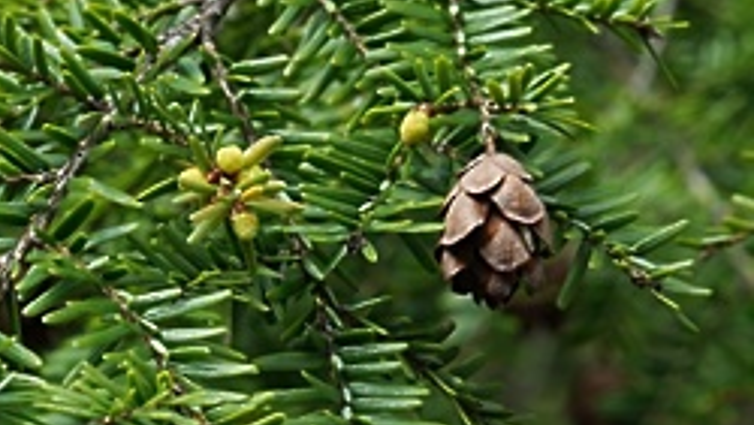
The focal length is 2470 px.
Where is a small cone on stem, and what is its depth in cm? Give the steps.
Position in the image: (493, 230)
Edge pixels: (490, 305), (499, 152)
Size in the image = √((499 - 490)² + (305 - 152)²) = 153 px
Real size ≈ 2.0 cm
Distance = focal length · real size / size in the image = 2470 · 2.0 / 153 = 32.3 cm
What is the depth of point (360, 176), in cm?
33.2
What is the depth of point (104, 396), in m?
0.313
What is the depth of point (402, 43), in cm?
34.6
